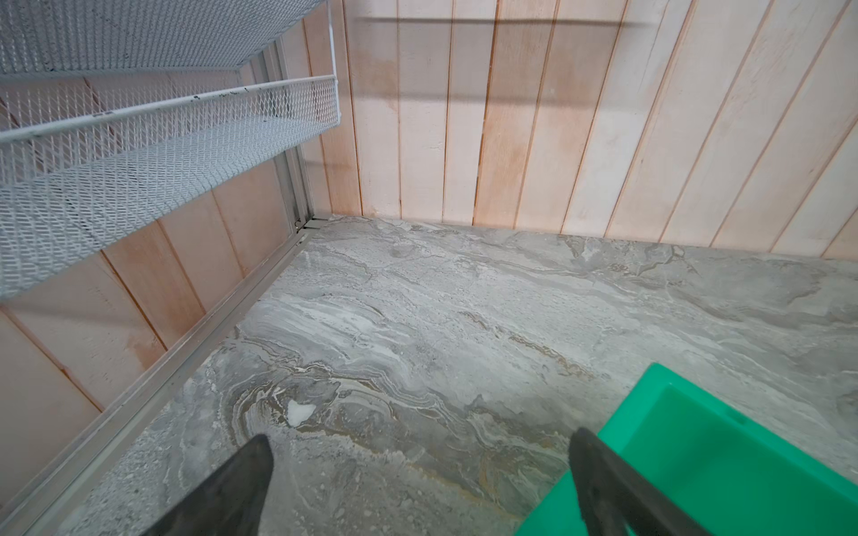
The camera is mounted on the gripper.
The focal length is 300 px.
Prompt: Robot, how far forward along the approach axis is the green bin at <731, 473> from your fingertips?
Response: Roughly 0.9in

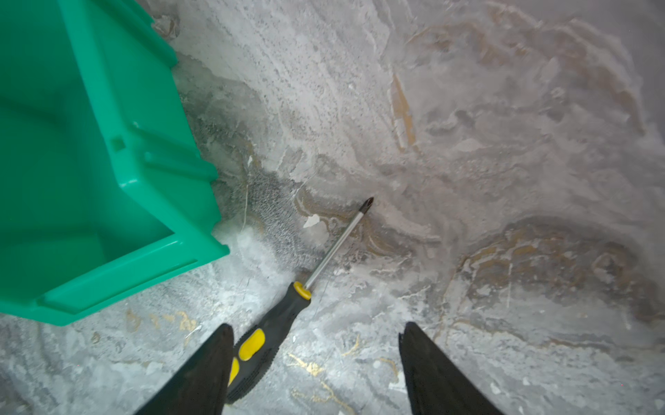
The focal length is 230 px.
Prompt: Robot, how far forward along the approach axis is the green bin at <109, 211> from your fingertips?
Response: Roughly 3.7in

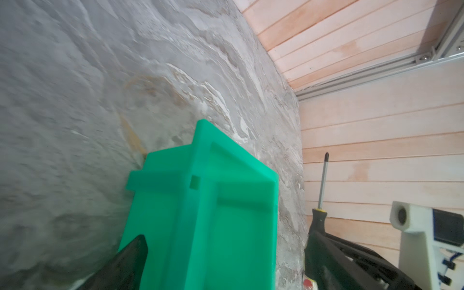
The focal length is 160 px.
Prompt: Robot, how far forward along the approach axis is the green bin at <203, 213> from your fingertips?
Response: Roughly 2.7in

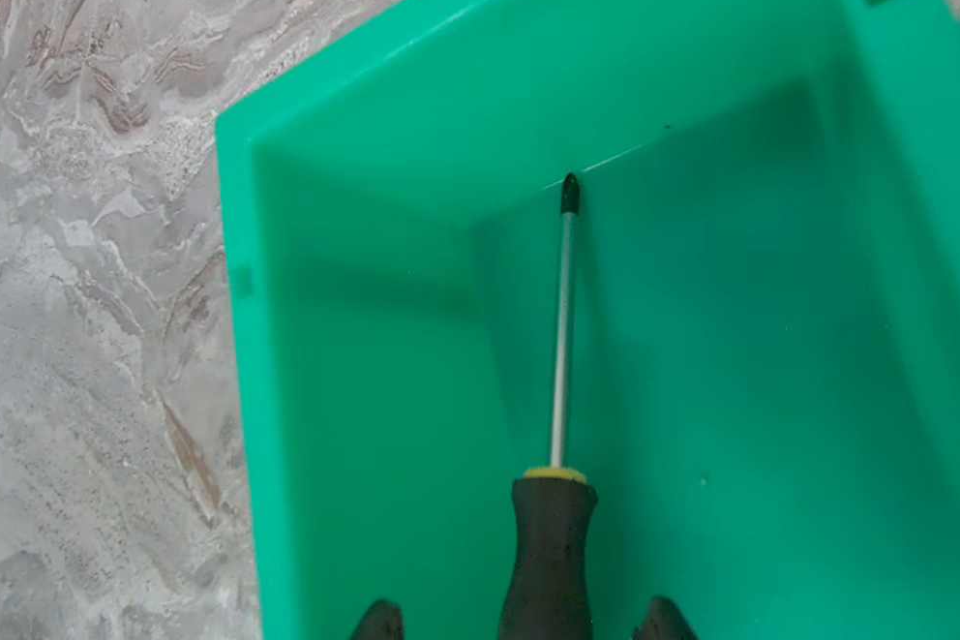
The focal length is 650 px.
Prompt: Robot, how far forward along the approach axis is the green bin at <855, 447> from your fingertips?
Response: Roughly 1.8in

